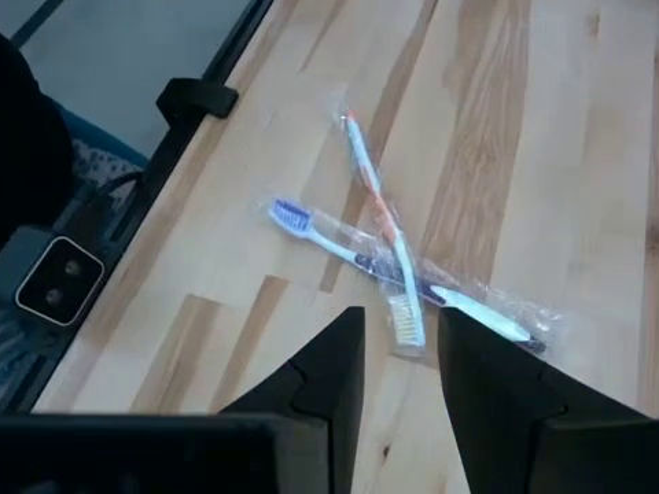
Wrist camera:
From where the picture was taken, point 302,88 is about 35.4 cm away.
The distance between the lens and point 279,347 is 26.3 cm.
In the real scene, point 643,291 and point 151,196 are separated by 32.5 cm, point to point.
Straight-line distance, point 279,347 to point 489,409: 20.2 cm.
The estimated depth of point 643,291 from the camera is 25.2 cm.
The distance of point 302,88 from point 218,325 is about 19.6 cm.
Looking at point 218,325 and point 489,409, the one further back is point 218,325.
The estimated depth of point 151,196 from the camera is 32.2 cm.
